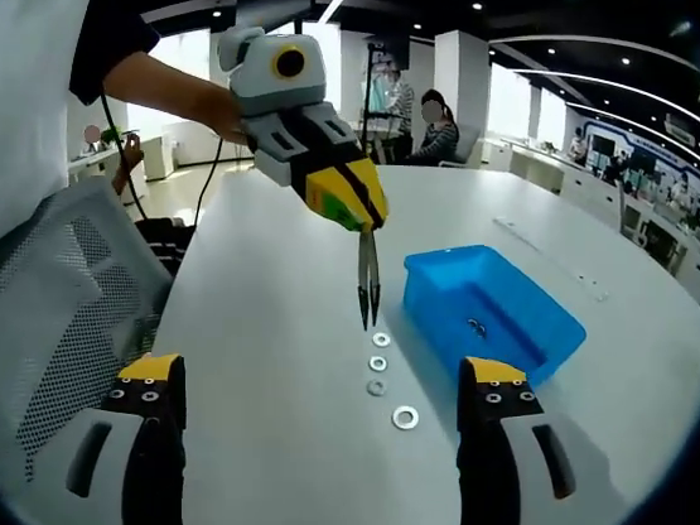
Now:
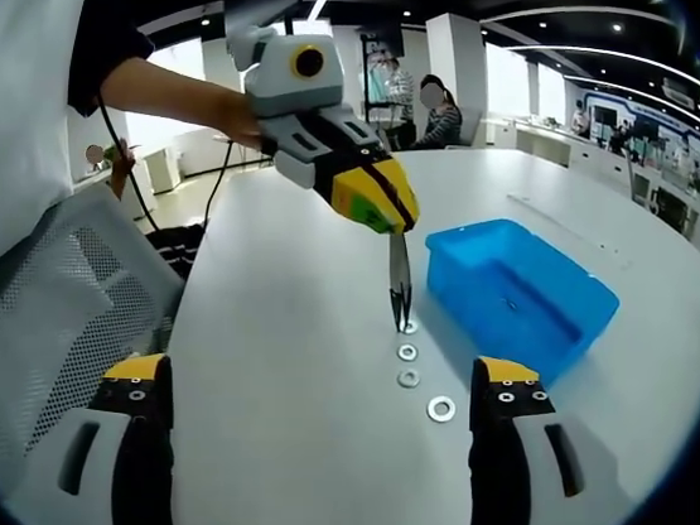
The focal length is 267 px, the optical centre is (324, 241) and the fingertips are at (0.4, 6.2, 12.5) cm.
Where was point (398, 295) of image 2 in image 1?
[366, 292]
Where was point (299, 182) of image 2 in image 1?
[277, 180]
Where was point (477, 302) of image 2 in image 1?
[449, 322]
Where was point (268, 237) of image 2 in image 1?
[253, 237]
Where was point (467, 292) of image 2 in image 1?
[440, 312]
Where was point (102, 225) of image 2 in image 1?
[99, 216]
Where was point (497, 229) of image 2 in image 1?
[475, 254]
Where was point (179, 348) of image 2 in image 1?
[164, 340]
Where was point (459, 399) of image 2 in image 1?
[423, 409]
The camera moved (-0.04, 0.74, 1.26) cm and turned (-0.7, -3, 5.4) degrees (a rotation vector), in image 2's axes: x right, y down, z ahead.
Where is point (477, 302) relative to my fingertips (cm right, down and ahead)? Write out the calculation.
Match in image 1: (449, 322)
Lens distortion: too large to triangulate
Estimated depth ≈ 17.0 cm
Right of the camera ≈ 11.3 cm
Down from the camera ≈ 4.5 cm
Offset = (right, down, depth) − fingertips = (11.3, 4.5, 17.0) − (0.4, 6.2, 12.5) = (10.9, -1.7, 4.5) cm
Is that point where the fingertips would close? no
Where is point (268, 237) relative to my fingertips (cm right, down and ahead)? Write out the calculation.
Match in image 1: (253, 237)
Lens distortion: small
Corrected for the turn = (253, 237) rotated by (0.7, 3, -5.4) degrees = (268, 240)
Shift in y = 240 − 237 = 3 px, too small to triangulate
Estimated depth ≈ 36.7 cm
Right of the camera = (x − centre x) × depth ÷ focal length = (268 − 324) × 36.7 ÷ 267 = -7.7 cm
Down from the camera = (y − centre y) × depth ÷ focal length = (237 − 241) × 36.7 ÷ 267 = -0.5 cm
Offset = (right, down, depth) − fingertips = (-7.7, -0.5, 36.7) − (0.4, 6.2, 12.5) = (-8.1, -6.7, 24.2) cm
Is that point where the fingertips would close? no
